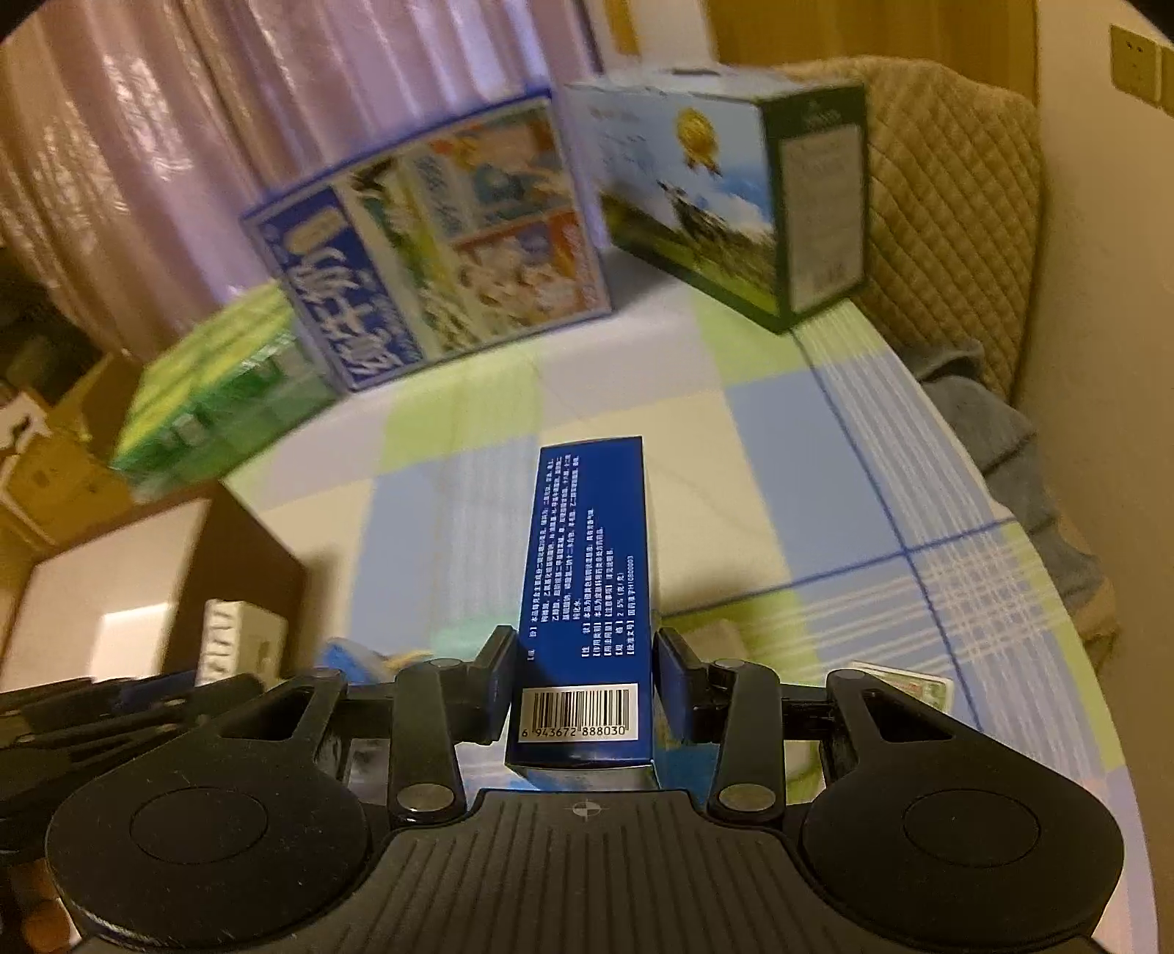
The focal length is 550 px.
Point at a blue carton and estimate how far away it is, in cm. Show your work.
Pixel: (585, 630)
Edges: (522, 604), (648, 602)
Size in pixels = √((648 − 522)² + (604 − 602)²) = 126 px
Physical size ≈ 3.2 cm
Distance from the camera = focal length × physical size ÷ size in pixels = 550 × 3.2 ÷ 126 = 14.0 cm
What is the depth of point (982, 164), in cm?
43.9
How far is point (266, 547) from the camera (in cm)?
34.9
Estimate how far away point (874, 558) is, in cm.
29.8
